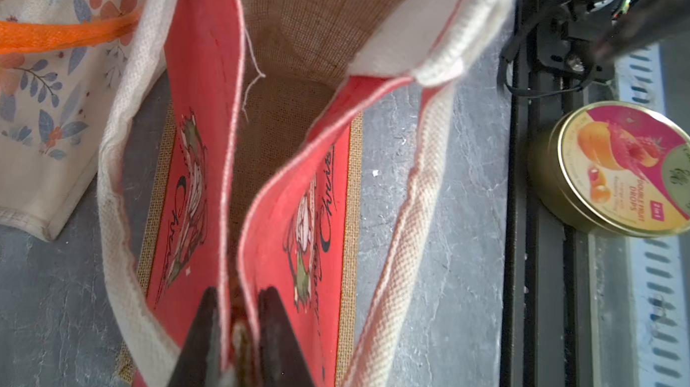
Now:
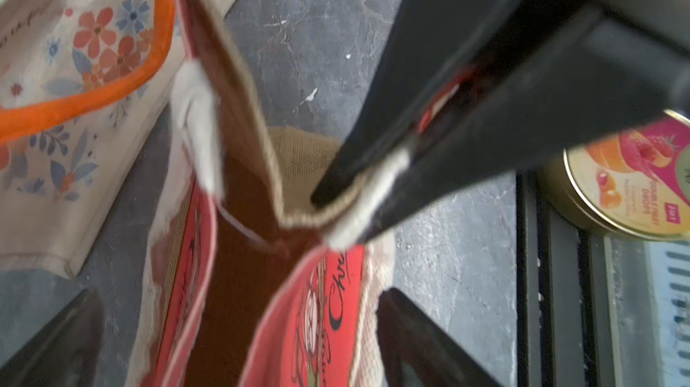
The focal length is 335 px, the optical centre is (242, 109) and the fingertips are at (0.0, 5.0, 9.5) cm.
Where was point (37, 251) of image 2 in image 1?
[15, 208]
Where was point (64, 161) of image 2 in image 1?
[53, 112]
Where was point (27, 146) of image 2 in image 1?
[17, 87]
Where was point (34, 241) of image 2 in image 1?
[13, 196]
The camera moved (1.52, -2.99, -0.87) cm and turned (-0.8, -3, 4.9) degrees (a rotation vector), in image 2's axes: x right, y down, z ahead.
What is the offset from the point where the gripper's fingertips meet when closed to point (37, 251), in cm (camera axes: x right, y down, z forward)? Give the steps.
In image 1: (15, 208)
Lens distortion: small, but non-square pixels can throw off triangulation
Estimated depth ≈ 28.7 cm
Right of the camera ≈ -17.6 cm
Down from the camera ≈ 11.4 cm
Offset = (right, down, depth) - fingertips = (-17.6, 11.4, 28.7) - (0.0, 5.0, 9.5) = (-17.6, 6.4, 19.2) cm
Between the fingers? no
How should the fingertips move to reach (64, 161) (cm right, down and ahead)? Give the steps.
In image 1: (53, 112)
Lens distortion: small, but non-square pixels can throw off triangulation
Estimated depth ≈ 28.4 cm
Right of the camera ≈ -15.1 cm
Down from the camera ≈ 4.1 cm
Offset = (right, down, depth) - fingertips = (-15.1, 4.1, 28.4) - (0.0, 5.0, 9.5) = (-15.1, -0.9, 18.9) cm
Between the fingers? no
